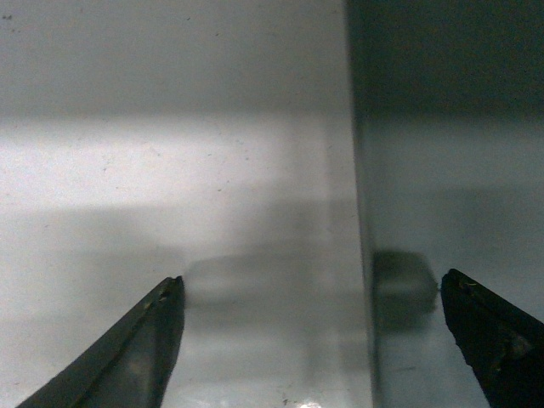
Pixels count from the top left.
Input: is the tray at (450, 171) on the gripper's right side
Reply YES or NO.
Output: YES
Input: vertical gripper-frame offset to the tray at (450, 171), in metres? No need to be exact.
Output: 0.03 up
Input: How far away does the tray at (450, 171) sit from the point where this was shot, in metres? No need to be exact.
Output: 0.11
